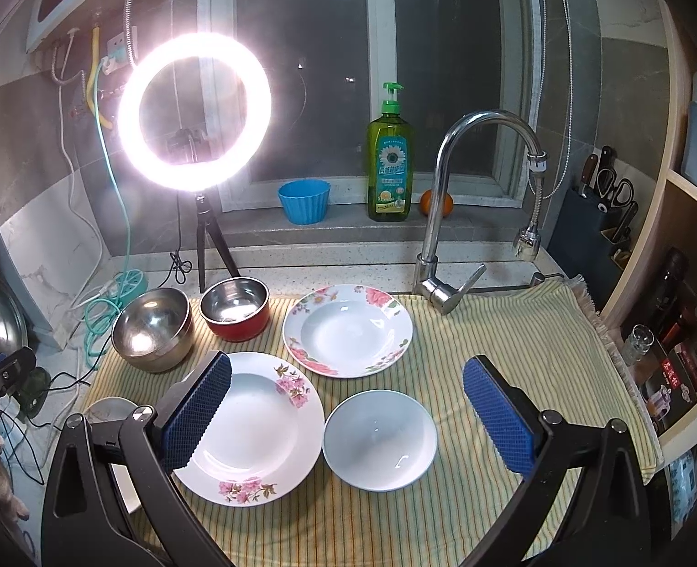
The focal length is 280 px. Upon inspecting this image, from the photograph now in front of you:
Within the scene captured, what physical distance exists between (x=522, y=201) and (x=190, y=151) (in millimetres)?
756

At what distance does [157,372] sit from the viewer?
0.33 m

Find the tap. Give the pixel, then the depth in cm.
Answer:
(431, 237), 40.1 cm

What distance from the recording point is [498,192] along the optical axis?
642 mm

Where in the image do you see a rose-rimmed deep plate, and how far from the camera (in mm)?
[348, 331], 402 mm

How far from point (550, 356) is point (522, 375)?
69 mm

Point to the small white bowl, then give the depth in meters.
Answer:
[380,438], 0.259 meters

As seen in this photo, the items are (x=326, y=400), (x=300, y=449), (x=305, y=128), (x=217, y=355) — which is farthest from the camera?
(x=305, y=128)

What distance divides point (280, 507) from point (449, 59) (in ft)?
2.67

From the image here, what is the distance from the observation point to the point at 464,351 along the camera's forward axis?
365 millimetres

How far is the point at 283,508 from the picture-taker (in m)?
0.21

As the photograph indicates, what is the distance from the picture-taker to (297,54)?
16.94 inches

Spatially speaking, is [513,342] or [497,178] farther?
[497,178]

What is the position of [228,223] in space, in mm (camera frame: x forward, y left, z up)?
(584, 271, 134)

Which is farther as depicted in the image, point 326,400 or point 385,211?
point 385,211

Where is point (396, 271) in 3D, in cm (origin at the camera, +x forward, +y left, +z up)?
(56.7, -9.8, 2.4)

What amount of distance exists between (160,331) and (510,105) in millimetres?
889

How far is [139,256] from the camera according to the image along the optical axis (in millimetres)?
560

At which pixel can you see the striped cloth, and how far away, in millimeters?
(504,342), 369 millimeters

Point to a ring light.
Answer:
(196, 109)

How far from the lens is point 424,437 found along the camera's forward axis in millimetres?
236

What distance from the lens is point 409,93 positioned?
0.50 meters
